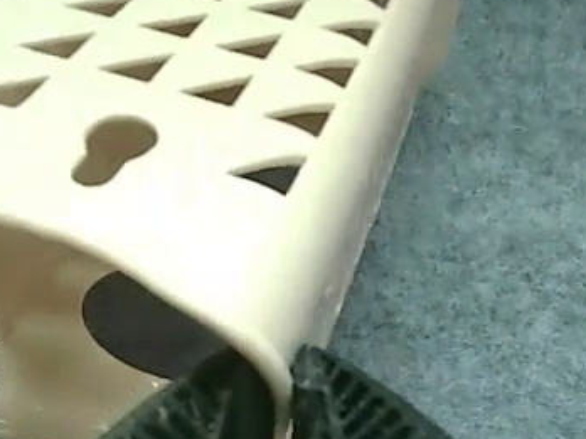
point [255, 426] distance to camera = 12 centimetres.
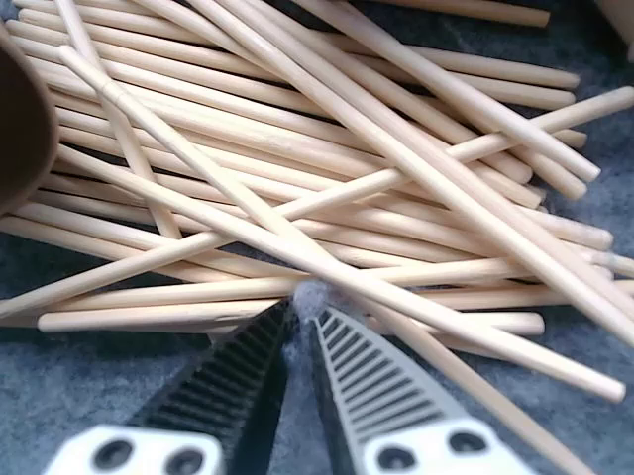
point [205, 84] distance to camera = 15 centimetres.
